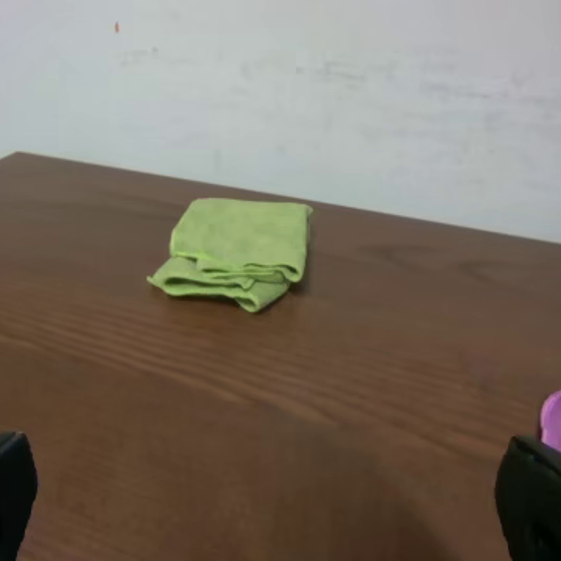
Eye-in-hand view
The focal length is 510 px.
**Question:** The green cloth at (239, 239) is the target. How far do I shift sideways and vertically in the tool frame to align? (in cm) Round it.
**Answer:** left by 2 cm; down by 9 cm

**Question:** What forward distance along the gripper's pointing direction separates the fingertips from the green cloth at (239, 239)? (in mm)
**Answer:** about 351 mm

